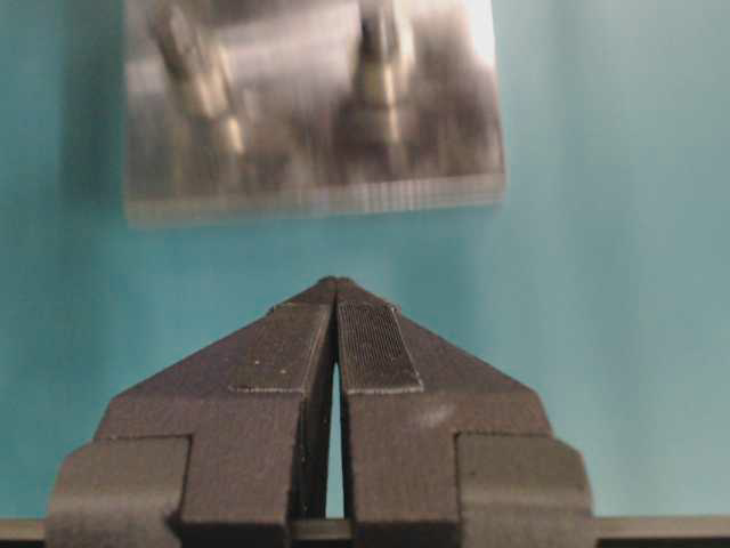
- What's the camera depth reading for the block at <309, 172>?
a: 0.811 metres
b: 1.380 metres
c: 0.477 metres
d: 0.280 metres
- d
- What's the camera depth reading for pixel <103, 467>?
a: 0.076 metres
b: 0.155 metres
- a
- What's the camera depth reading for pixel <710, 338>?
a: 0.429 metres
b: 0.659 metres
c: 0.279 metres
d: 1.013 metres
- c
